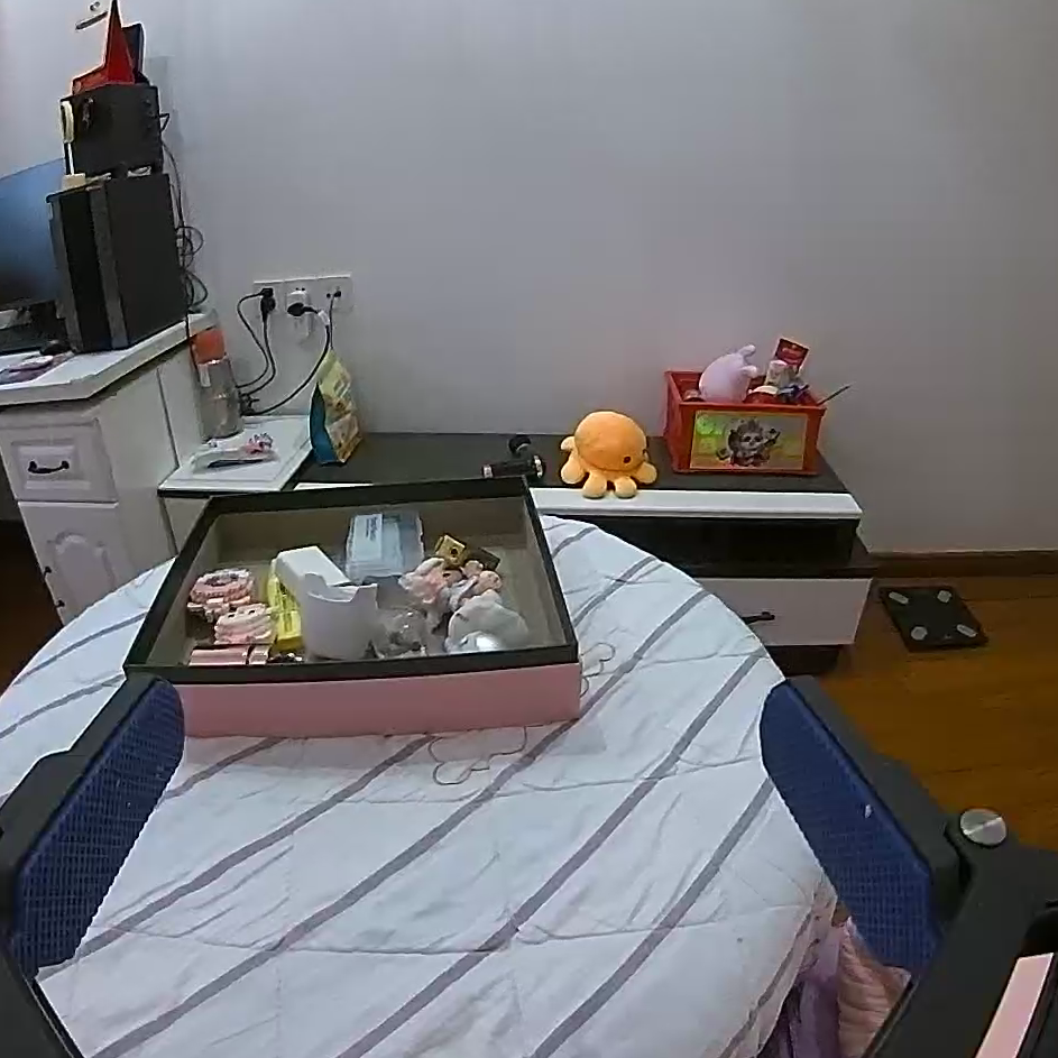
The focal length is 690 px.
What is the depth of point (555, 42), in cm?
125.7
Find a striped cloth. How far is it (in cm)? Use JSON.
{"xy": [514, 951], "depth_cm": 26.6}
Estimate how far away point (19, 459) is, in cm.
122.4
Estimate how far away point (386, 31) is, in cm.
128.2
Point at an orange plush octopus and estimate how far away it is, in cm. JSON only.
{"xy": [607, 450], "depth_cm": 132.8}
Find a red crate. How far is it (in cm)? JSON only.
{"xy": [707, 434], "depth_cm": 137.2}
